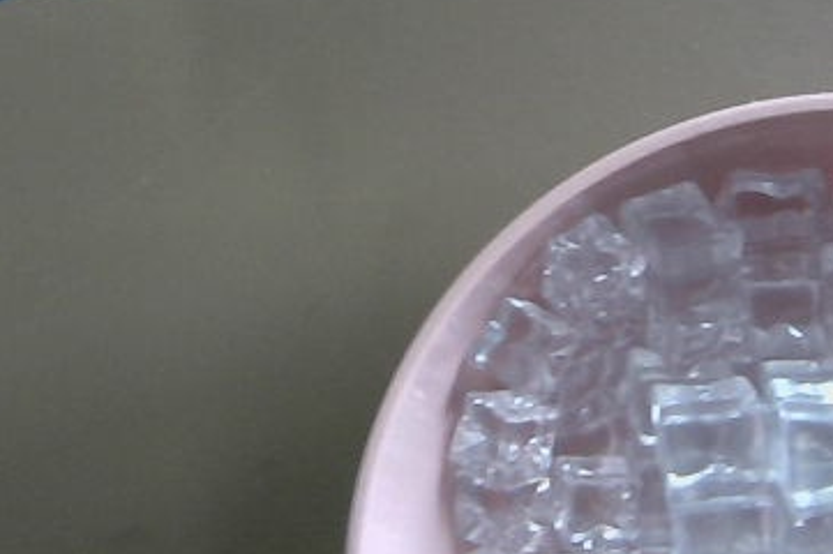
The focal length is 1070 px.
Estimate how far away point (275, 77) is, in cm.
32.2
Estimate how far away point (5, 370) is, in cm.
33.0
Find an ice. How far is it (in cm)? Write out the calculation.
Pixel: (501, 448)
Endpoints: (454, 433), (553, 447)
Size in the image = √((553 - 454)² + (447 - 433)²) = 100 px
True size ≈ 2.5 cm
Depth = focal length × true size / size in the image = 1070 × 2.5 / 100 = 26.8 cm
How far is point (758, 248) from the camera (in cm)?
25.4
